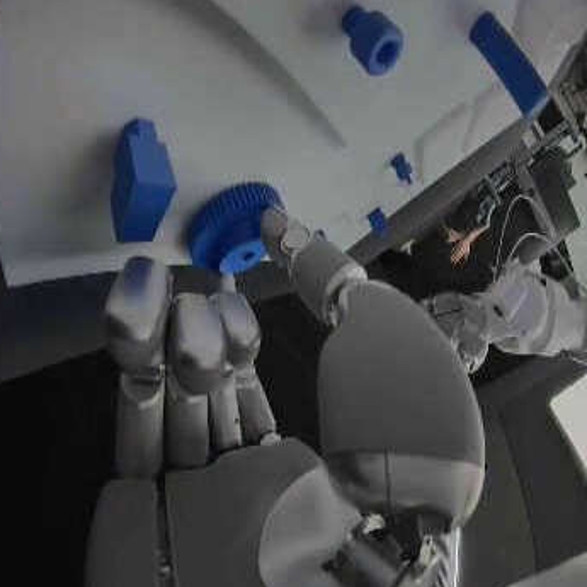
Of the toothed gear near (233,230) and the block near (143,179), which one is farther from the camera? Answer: The toothed gear.
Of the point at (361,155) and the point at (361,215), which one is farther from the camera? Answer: The point at (361,215).
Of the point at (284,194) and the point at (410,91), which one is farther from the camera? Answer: The point at (284,194).
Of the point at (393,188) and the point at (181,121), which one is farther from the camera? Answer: The point at (393,188).
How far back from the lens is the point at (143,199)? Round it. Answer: Approx. 0.05 m.
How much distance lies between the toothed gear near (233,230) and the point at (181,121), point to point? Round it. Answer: Approx. 0.05 m.
